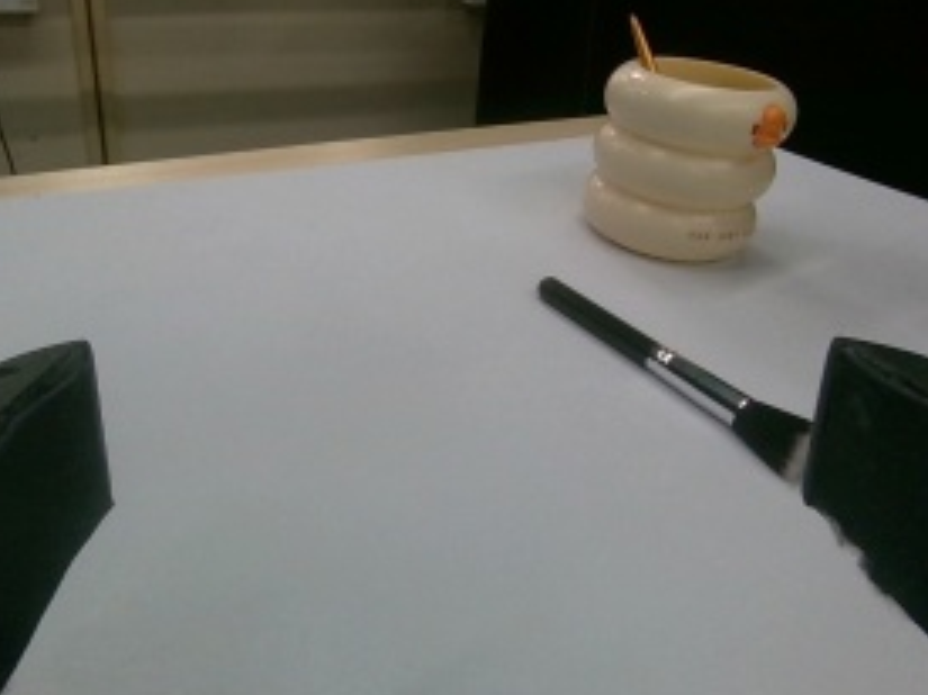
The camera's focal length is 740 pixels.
Looking at the cup at x=690, y=156 and the black brush at x=663, y=369, the camera sits closer to the black brush.
The span of the cup at x=690, y=156 from edge to edge is nine centimetres.
